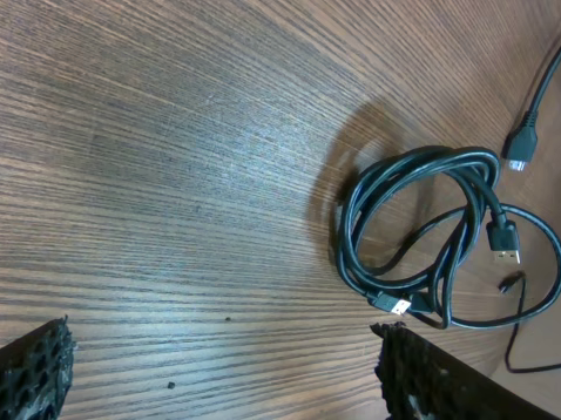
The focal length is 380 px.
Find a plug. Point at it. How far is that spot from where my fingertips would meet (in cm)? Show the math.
Where the fingertips would meet: at (230, 344), depth ≈ 9.5 cm
Plug: at (519, 149), depth ≈ 33.7 cm
Forward = object depth - fingertip depth = 33.7 - 9.5 = 24.2 cm
Right of the fingertips ≈ 25.6 cm
Down from the fingertips ≈ -8.8 cm
Distance = sqrt(forward^2 + right^2 + down^2) = sqrt(24.2^2 + 25.6^2 + (-8.8)^2) = 36.3 cm
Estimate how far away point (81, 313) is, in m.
0.16
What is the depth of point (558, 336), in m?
0.70
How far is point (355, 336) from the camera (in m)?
0.32
